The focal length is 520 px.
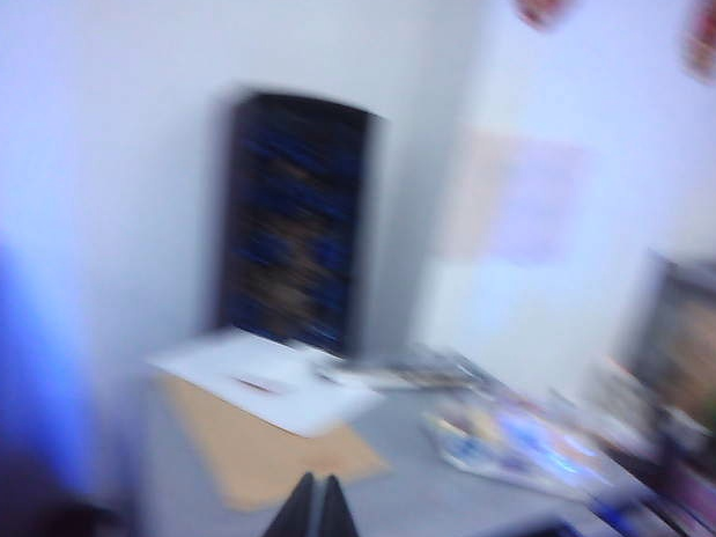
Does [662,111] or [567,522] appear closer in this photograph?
[567,522]

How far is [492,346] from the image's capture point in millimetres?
981

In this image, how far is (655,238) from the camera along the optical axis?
1.120 meters

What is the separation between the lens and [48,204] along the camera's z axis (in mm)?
728

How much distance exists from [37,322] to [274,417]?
0.456 metres

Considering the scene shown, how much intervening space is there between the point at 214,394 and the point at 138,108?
17.08 inches

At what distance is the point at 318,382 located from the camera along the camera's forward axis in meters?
0.602

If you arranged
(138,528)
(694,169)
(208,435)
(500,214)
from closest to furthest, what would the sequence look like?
(138,528), (208,435), (500,214), (694,169)

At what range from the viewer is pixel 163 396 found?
53.0cm

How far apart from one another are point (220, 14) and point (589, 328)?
917 millimetres

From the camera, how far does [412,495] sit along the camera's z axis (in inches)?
17.57

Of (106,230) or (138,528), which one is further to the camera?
(106,230)

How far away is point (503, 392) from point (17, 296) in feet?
2.205

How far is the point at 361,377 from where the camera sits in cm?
62.3

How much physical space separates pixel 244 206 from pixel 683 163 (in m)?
0.906

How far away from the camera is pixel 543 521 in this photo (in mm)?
447

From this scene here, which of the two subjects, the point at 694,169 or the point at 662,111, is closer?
the point at 662,111

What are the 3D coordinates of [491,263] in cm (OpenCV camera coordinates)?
(23.1, -0.9, 90.7)

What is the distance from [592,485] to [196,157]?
0.672m

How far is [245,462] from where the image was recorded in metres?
0.452

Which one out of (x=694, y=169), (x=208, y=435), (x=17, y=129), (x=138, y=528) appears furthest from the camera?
(x=694, y=169)

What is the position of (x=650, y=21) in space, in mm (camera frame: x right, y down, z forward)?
(510, -431, 910)

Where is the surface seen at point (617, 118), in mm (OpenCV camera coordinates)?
(467, -270, 943)
